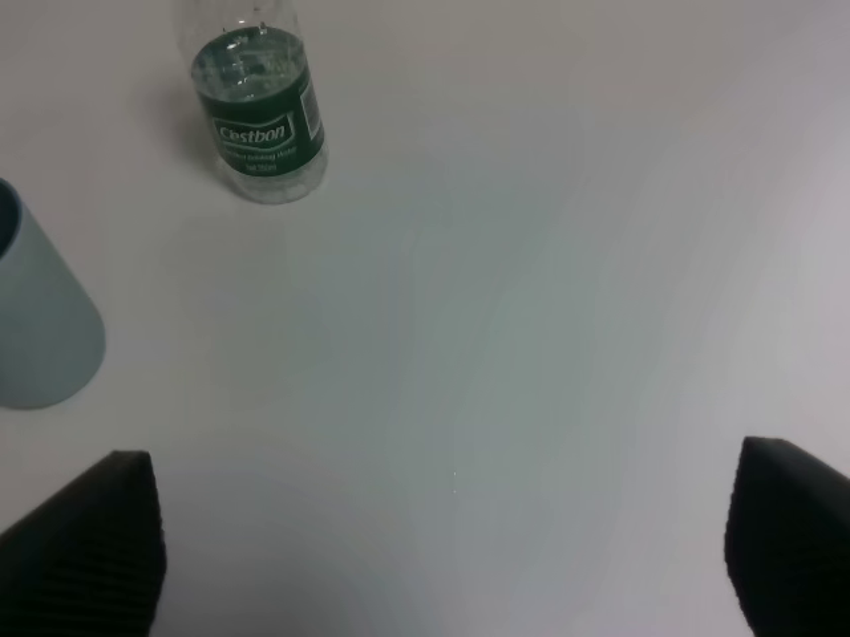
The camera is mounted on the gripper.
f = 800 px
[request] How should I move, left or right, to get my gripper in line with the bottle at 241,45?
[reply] I'm going with left.
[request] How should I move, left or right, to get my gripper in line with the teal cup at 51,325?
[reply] I'm going with left.
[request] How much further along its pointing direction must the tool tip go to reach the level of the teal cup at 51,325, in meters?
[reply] 0.214 meters.
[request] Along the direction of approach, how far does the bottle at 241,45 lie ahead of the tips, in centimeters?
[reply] 28.5 centimeters forward.
